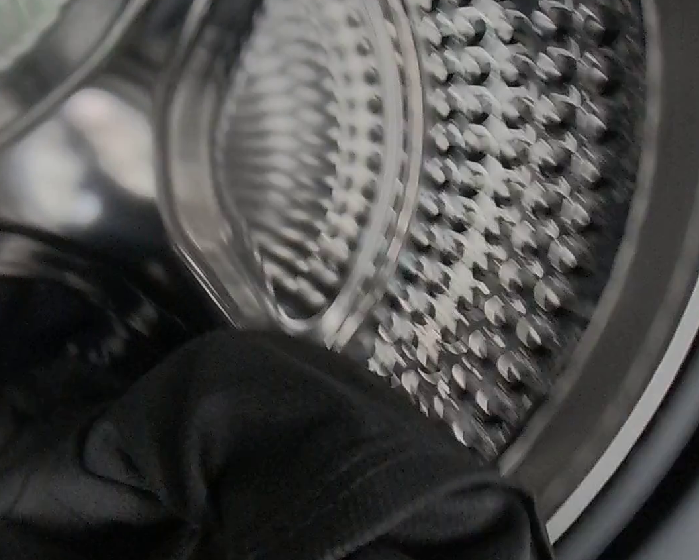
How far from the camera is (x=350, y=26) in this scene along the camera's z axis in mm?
268

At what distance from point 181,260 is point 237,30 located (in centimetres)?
14.1

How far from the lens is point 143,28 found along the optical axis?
0.430 ft

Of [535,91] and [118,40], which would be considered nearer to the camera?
[118,40]

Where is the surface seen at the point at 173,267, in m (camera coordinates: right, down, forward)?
(-0.105, -0.009, 0.189)

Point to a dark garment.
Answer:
(304, 525)

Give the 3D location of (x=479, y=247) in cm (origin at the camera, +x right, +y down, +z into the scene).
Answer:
(9.9, -2.5, 26.6)

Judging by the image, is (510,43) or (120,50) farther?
(510,43)

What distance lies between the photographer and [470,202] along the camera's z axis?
27.1cm

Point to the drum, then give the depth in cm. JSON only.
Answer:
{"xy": [515, 118], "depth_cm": 22.5}

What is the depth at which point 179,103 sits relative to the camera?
15.7 centimetres

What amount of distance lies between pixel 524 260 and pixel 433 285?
7.7cm

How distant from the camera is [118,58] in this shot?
12.9 cm

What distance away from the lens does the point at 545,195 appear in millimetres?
224

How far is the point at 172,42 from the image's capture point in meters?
0.144

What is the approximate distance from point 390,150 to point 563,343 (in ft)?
0.682

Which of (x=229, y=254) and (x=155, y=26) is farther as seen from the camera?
(x=229, y=254)

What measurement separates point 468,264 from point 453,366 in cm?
7.8

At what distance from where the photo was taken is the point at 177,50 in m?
0.147
